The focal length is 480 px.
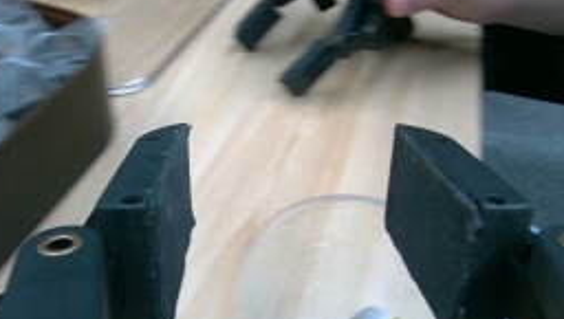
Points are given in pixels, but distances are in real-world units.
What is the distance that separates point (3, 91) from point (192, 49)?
178mm

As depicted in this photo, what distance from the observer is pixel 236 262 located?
0.791 feet

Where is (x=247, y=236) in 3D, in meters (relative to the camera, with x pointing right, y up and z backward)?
(-0.019, -0.041, -0.254)

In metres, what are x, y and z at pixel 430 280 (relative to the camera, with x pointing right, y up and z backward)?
(0.029, -0.024, -0.094)

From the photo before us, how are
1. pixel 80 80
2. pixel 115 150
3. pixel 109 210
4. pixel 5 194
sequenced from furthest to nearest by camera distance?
pixel 115 150 → pixel 80 80 → pixel 5 194 → pixel 109 210

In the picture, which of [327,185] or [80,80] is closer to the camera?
[80,80]

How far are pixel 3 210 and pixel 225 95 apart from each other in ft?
0.56

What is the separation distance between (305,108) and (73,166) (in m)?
0.16

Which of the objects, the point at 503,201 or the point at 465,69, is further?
the point at 465,69

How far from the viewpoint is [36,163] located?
22.3cm

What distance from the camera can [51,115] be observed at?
0.22 m

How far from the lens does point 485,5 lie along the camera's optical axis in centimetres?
34.9

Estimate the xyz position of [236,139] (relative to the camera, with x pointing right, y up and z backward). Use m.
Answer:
(-0.029, 0.013, -0.308)

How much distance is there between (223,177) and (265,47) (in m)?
0.15

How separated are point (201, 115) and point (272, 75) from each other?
7.3cm

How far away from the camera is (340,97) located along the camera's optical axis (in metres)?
0.35

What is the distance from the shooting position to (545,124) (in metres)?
1.44

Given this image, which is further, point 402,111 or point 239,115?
point 402,111

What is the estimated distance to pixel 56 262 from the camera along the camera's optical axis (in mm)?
67

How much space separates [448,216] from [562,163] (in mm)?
1432

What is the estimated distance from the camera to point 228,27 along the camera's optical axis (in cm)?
41.1

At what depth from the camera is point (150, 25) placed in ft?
1.30

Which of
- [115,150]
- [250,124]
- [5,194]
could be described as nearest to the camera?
[5,194]
